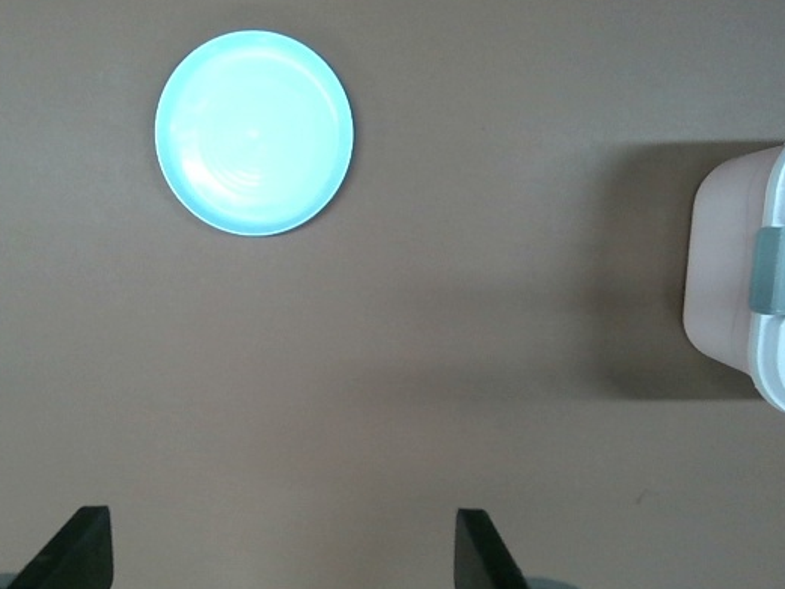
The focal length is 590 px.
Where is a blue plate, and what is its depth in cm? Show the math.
Pixel: (252, 119)
Opposite edges: (182, 61), (325, 204)
Apparent size = sqrt((325 - 182)^2 + (204 - 61)^2) = 202 px
Physical size ≈ 18.6 cm
Depth = focal length * physical size / apparent size = 590 * 18.6 / 202 = 54.3 cm
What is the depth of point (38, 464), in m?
0.61
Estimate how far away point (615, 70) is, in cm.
55.0
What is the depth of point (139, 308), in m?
0.59
